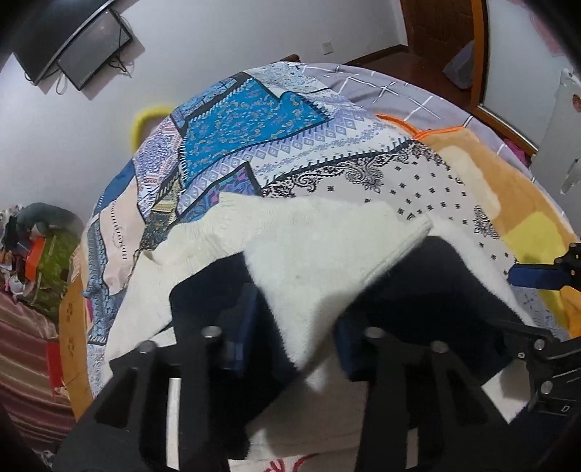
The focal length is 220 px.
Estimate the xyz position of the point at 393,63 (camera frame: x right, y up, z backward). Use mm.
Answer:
(805, 1357, -1249)

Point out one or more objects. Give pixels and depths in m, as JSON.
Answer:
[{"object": "fuzzy cream-and-navy knitted sweater", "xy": [309, 261], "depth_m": 0.132}, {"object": "bedspread", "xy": [254, 145], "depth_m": 0.298}]

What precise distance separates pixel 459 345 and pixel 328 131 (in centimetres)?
30.0

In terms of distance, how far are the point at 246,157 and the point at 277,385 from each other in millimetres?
260

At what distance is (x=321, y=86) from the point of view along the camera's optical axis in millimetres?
382

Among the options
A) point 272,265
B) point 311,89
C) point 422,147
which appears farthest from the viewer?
point 311,89

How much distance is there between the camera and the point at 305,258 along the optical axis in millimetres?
134

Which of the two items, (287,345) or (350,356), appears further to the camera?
(287,345)

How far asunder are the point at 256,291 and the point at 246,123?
35.6 cm

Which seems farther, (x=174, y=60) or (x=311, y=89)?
(x=174, y=60)

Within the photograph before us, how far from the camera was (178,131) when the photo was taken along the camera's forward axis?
455 millimetres

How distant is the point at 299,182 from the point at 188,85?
1253 mm

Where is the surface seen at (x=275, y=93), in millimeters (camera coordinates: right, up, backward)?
(-32, 270, -367)

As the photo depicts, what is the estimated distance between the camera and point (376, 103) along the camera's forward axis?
33.9 centimetres

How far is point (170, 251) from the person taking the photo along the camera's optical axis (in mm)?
207

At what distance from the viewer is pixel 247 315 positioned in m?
0.09

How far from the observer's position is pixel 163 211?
0.36 metres

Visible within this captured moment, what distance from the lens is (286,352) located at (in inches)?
4.04
